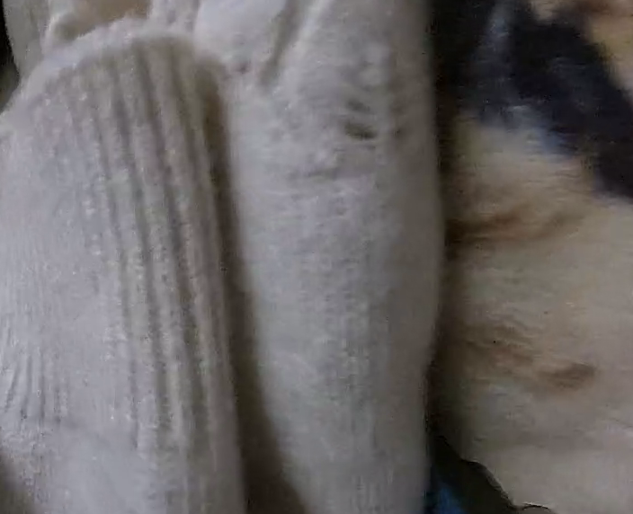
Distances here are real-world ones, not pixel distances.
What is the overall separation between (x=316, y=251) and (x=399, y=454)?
0.033m

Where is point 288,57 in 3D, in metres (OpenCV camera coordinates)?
(-0.003, -0.026, 0.069)

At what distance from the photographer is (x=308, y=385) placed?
73 millimetres

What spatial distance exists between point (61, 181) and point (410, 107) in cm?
4.9

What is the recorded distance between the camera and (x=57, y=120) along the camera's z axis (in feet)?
0.231

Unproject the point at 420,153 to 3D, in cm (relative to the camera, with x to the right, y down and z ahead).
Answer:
(1.4, -1.3, 7.2)

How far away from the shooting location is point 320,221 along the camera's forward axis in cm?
7.0

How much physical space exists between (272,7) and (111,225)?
37 millimetres

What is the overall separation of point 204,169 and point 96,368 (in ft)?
0.108

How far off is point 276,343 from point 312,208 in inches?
0.74

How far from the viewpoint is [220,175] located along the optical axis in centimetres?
7.4

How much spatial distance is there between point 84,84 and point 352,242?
42 mm

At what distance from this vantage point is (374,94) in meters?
0.068

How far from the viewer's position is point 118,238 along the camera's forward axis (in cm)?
7.1

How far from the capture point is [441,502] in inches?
3.16

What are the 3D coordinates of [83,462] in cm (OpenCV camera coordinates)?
(-3.6, 3.4, 8.0)

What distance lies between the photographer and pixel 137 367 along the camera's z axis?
0.071 meters

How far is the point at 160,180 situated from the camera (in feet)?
0.230
